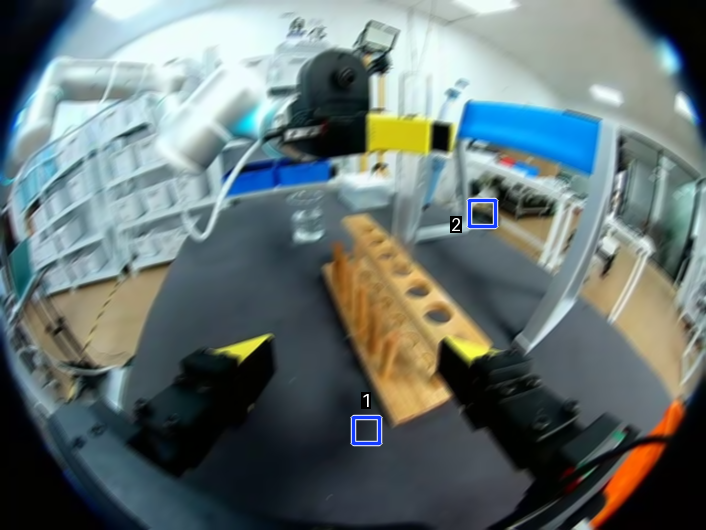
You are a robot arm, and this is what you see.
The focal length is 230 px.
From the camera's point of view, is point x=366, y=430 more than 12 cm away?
Yes.
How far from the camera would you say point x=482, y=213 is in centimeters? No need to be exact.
172 cm.
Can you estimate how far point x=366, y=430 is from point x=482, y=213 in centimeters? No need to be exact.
195 cm.
